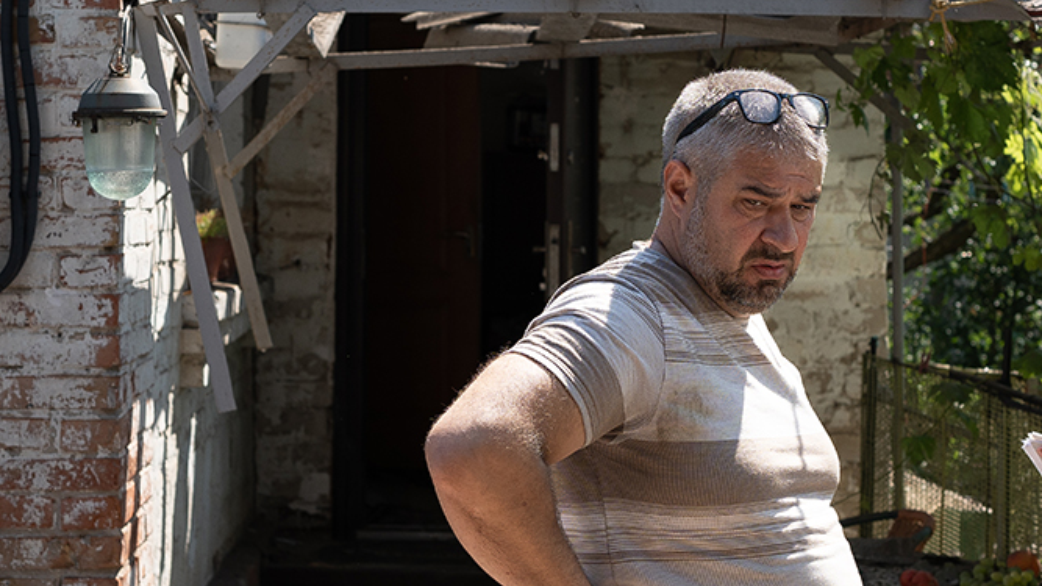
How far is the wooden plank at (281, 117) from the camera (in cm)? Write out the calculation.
Edge pixels: (331, 63), (228, 170)
Real span ≈ 41.9 cm
Span in pixels = √((331 - 228)² + (170 - 63)²) = 149 px
Focal length ≈ 1640 px
Depth = focal length · real span / span in pixels = 1640 · 41.9 / 149 = 461.2 cm
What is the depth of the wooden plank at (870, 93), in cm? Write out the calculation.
Edge pixels: (815, 49), (914, 131)
Real span ≈ 42.2 cm
Span in pixels = √((914 - 815)² + (131 - 49)²) = 129 px
Depth = focal length · real span / span in pixels = 1640 · 42.2 / 129 = 536.5 cm
